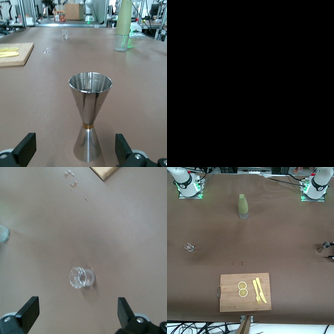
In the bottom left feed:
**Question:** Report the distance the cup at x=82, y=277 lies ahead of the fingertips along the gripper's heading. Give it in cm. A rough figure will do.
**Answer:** 20

